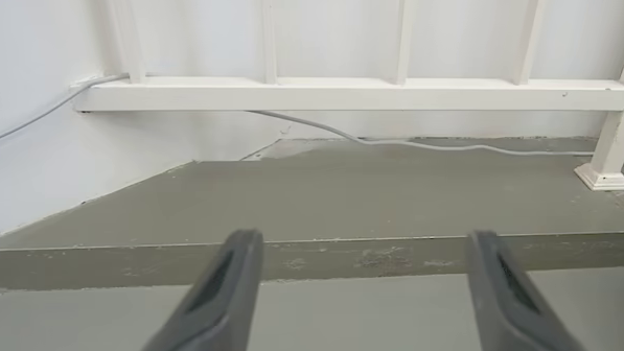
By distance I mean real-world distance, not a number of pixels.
1. Please estimate how far the spot at 332,41 lies from the spot at 493,99.
13.8 in
2. Distance between the spot at 615,189 and the spot at 503,333 please
36.9 in
3. Which object, the spot at 503,333 or the spot at 493,99, has more distance to the camera?
The spot at 493,99
4. Camera distance of the spot at 615,189?
34.1 in
5. What's the depth to the spot at 332,41?
39.2 in
